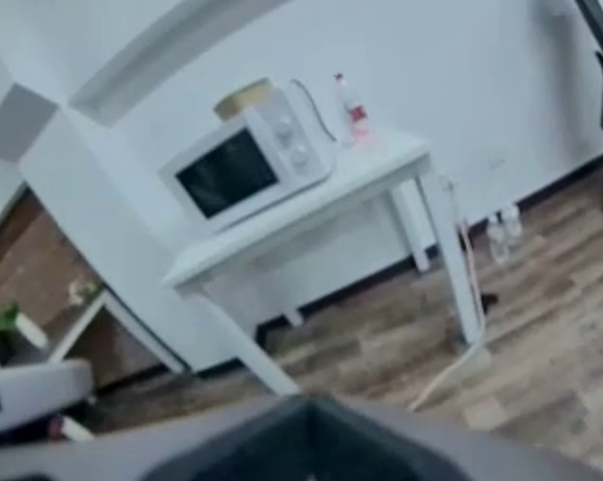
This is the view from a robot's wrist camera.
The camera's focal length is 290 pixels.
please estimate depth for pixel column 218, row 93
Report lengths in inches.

41.7

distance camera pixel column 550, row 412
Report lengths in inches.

22.8

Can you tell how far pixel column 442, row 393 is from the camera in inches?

32.7

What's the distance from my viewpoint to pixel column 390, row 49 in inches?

38.8

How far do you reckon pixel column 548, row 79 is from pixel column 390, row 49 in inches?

31.7

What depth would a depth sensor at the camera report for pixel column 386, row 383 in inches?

38.3

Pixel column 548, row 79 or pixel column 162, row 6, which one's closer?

pixel column 162, row 6

